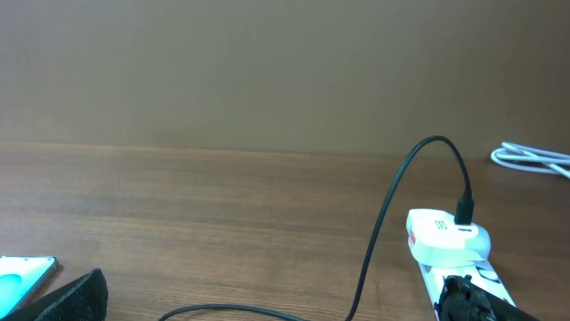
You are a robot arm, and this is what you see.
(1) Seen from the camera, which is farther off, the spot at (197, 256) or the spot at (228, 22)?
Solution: spot at (228, 22)
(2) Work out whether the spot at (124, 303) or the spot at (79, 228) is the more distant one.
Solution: spot at (79, 228)
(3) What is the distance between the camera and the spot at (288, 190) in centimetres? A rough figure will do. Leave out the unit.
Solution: 52
